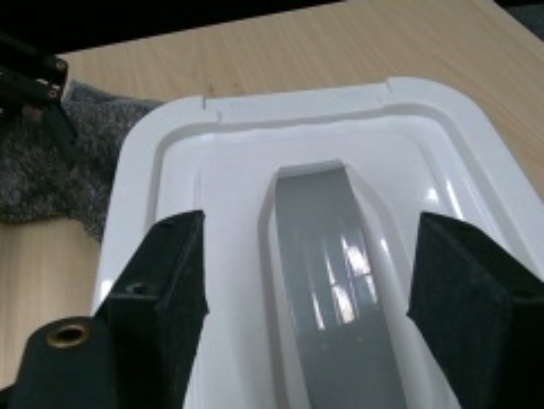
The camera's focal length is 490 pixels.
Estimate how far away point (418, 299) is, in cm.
10.1
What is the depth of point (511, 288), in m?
0.070
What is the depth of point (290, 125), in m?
0.239
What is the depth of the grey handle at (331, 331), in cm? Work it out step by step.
Actual size ≈ 2.5 cm
Opposite edges: (297, 339), (385, 320)
Size in pixels = √((385 − 297)² + (339 − 320)²) = 90 px
Depth = focal length × actual size ÷ size in pixels = 490 × 2.5 ÷ 90 = 13.6 cm
